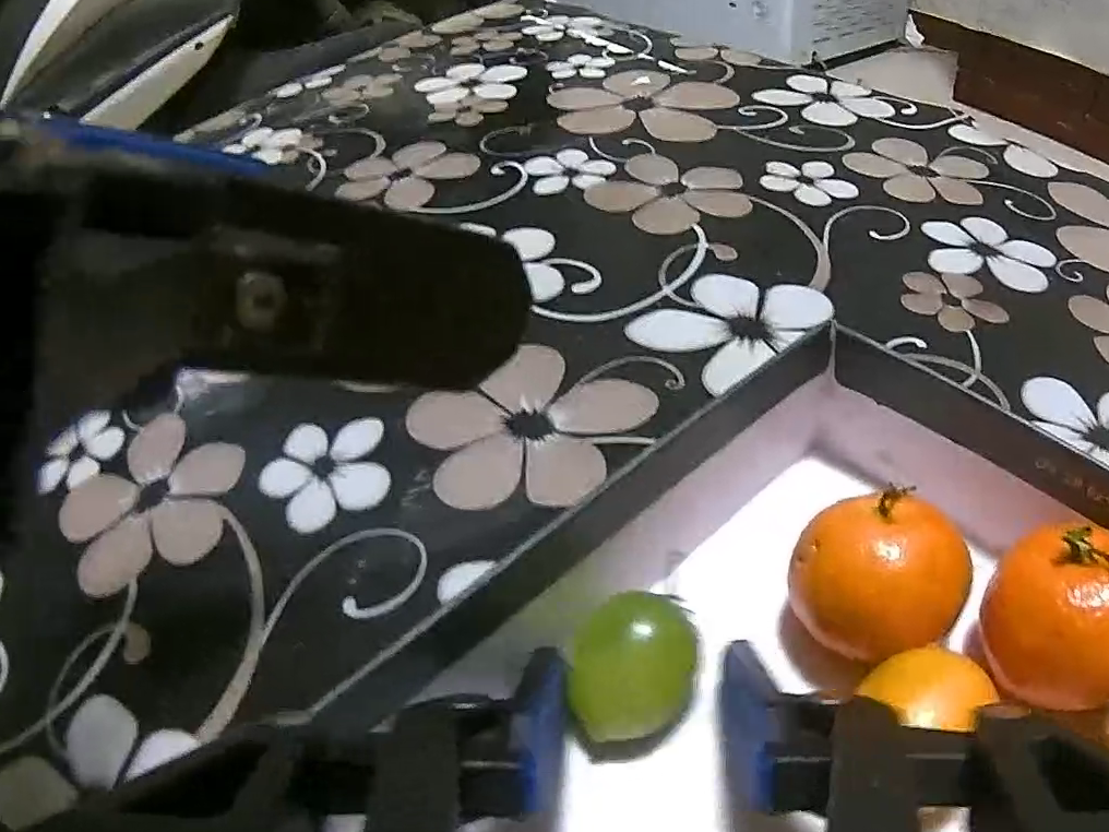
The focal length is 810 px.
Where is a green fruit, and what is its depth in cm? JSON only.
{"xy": [635, 648], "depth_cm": 14.0}
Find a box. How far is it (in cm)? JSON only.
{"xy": [702, 520], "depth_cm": 19.7}
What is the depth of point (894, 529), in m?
0.16
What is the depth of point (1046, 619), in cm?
14.8
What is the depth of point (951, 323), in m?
0.27
